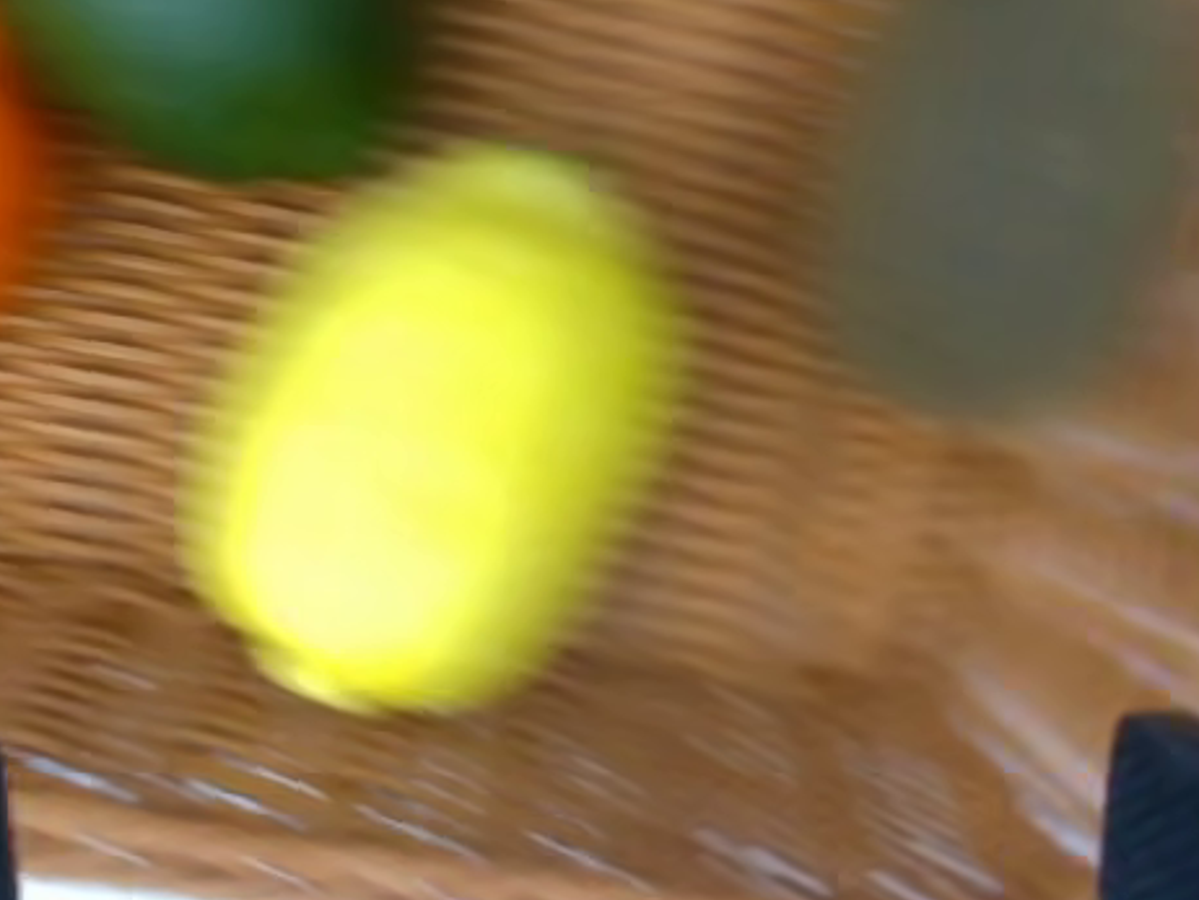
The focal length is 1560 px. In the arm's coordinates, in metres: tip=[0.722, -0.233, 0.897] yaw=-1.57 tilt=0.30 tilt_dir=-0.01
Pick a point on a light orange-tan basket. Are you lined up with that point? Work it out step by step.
Light orange-tan basket: pixel (808, 763)
Spot straight below the gripper: (530, 559)
Offset right in the image ~ 0.046 m
Offset up in the image ~ -0.040 m
Image right, in the arm's axes = (cos(yaw), sin(yaw)) = (cos(-1.57), sin(-1.57)) = (0.001, -1.000)
Image up, in the arm's axes = (-sin(yaw), cos(yaw)) = (1.000, 0.001)
Move = offset right * image right + offset up * image up = 0.046 * (0.001, -1.000) + (-0.040) * (1.000, 0.001) = (-0.040, -0.046) m
Goal = tip + move = (0.722, -0.233) + (-0.040, -0.046) = (0.682, -0.279) m
Length of the move = sqrt((-0.040)**2 + (-0.046)**2) = 0.061 m
Lined up (within 0.02 m)? 0.061 >= 0.02, so no
